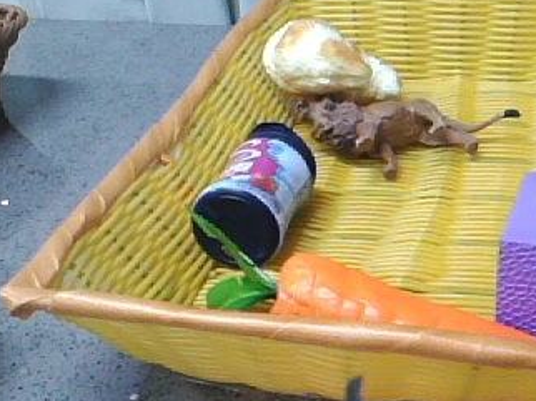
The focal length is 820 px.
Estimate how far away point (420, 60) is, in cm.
60.1
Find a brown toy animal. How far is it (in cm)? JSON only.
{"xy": [380, 128], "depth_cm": 49.7}
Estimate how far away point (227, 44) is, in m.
0.532
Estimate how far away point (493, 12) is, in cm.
58.1
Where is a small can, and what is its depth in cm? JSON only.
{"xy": [253, 200], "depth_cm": 39.8}
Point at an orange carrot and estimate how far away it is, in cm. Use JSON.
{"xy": [320, 287], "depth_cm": 34.3}
